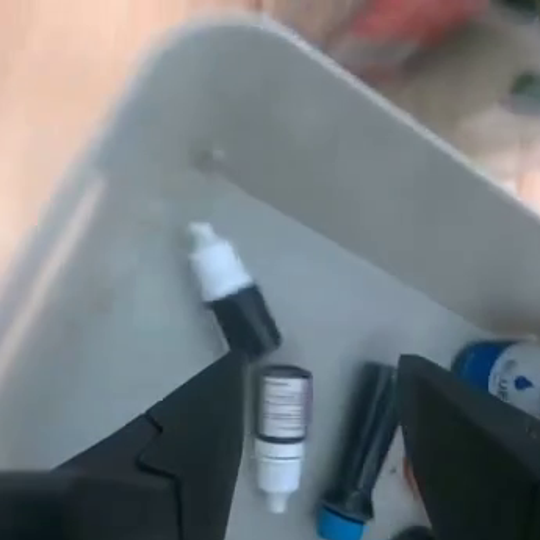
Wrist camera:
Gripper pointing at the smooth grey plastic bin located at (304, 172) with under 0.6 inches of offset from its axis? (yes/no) No
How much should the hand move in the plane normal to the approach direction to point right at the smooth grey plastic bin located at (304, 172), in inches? Left: 0.2 inches / up: 1.3 inches
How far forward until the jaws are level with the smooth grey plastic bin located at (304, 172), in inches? Around 2.4 inches
